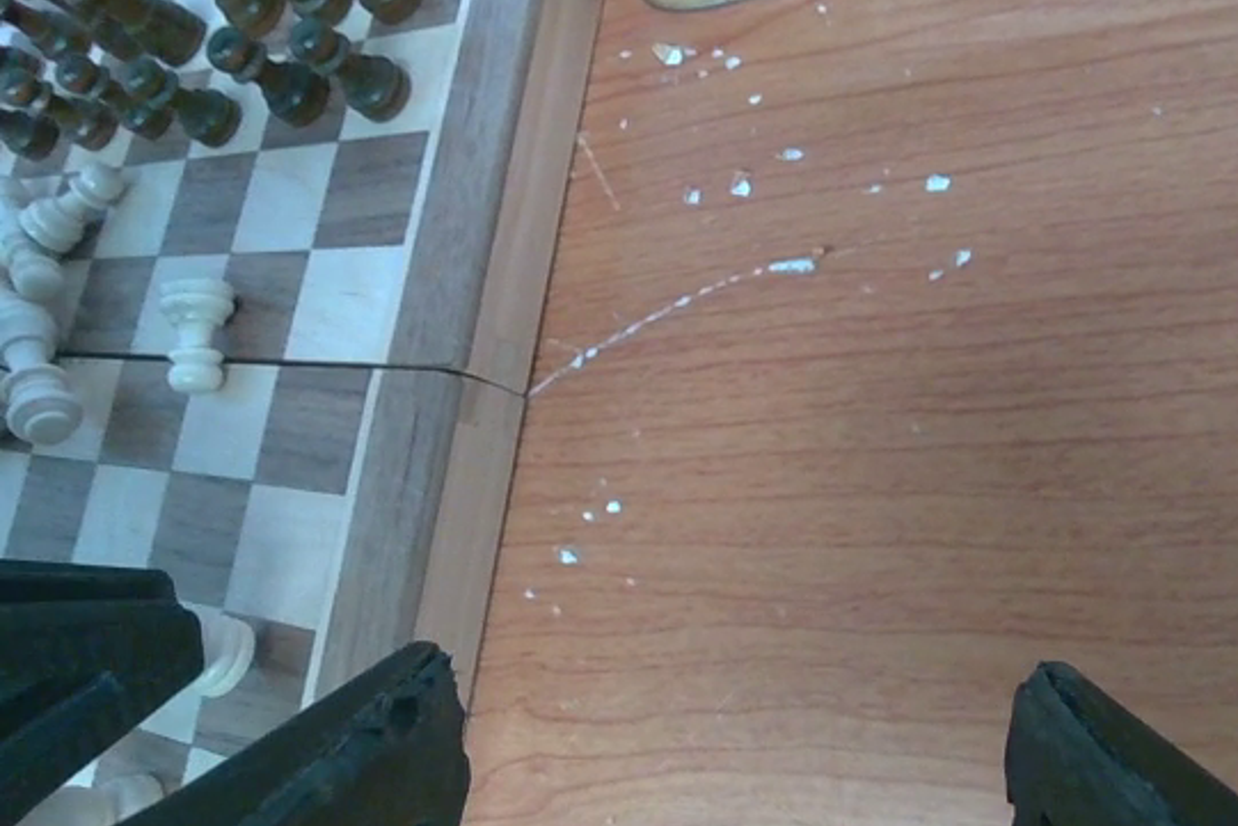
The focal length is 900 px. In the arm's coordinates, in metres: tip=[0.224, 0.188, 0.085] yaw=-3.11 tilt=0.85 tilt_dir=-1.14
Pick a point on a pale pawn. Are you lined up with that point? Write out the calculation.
Pale pawn: at (195, 303)
Going straight down, the gripper lands at: (919, 675)
Gap right in the image ≈ -0.162 m
Gap up in the image ≈ 0.086 m
Image right, in the arm's axes = (cos(yaw), sin(yaw)) = (cos(-3.11), sin(-3.11)) = (-1.000, -0.032)
Image up, in the arm's axes = (-sin(yaw), cos(yaw)) = (0.032, -1.000)
Move = gap right * image right + gap up * image up = -0.162 * (-1.000, -0.032) + 0.086 * (0.032, -1.000) = (0.165, -0.081) m
Goal = tip + move = (0.224, 0.188) + (0.165, -0.081) = (0.389, 0.107) m
Length of the move = sqrt(0.165^2 + (-0.081)^2) = 0.184 m
Lined up (within 0.02 m)? 0.184 >= 0.02, so no
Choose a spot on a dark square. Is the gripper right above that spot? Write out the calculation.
Dark square: at (374, 175)
Going straight down, the gripper lands at: (919, 675)
Gap right in the image ≈ -0.119 m
Gap up in the image ≈ 0.116 m
Image right, in the arm's axes = (cos(yaw), sin(yaw)) = (cos(-3.11), sin(-3.11)) = (-1.000, -0.032)
Image up, in the arm's axes = (-sin(yaw), cos(yaw)) = (0.032, -1.000)
Move = gap right * image right + gap up * image up = -0.119 * (-1.000, -0.032) + 0.116 * (0.032, -1.000) = (0.123, -0.112) m
Goal = tip + move = (0.224, 0.188) + (0.123, -0.112) = (0.347, 0.076) m
Length of the move = sqrt(0.123^2 + (-0.112)^2) = 0.166 m
Lined up (within 0.02 m)? 0.166 >= 0.02, so no
